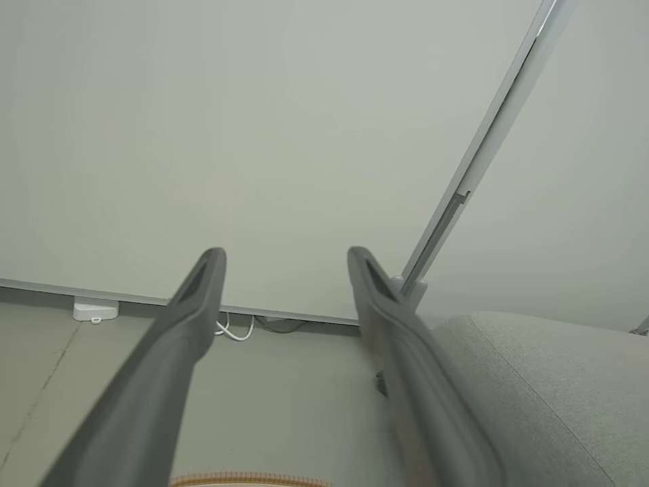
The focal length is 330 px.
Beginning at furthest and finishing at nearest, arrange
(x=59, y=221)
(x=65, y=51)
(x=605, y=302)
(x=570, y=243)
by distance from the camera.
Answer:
(x=605, y=302), (x=570, y=243), (x=59, y=221), (x=65, y=51)

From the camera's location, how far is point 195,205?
661 millimetres

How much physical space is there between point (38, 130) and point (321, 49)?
20.41 inches

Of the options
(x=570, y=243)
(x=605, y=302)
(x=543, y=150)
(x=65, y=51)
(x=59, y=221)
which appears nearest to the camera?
(x=65, y=51)

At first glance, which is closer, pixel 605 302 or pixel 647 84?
pixel 647 84

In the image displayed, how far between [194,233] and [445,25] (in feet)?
2.11

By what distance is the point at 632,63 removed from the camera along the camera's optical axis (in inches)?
29.76

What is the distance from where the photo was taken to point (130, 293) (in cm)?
72.0

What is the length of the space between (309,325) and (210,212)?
473 mm

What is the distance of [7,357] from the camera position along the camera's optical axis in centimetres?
57.0

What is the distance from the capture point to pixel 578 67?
729 millimetres

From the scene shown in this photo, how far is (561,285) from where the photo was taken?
110.4cm

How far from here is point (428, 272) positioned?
36.77 inches

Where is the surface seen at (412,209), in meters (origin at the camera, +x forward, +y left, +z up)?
(0.810, -0.210, 0.082)

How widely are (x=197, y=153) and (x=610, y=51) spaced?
36.09 inches

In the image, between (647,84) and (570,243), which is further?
(570,243)

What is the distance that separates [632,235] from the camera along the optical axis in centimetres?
106.9

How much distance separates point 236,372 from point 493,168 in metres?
0.77

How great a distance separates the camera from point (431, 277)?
946mm

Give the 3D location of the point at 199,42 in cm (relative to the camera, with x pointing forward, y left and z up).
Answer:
(52.5, 20.9, 33.8)

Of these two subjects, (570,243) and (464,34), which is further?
(570,243)

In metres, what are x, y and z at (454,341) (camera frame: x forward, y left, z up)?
(0.617, -0.234, -0.177)

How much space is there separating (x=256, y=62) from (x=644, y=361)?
877mm
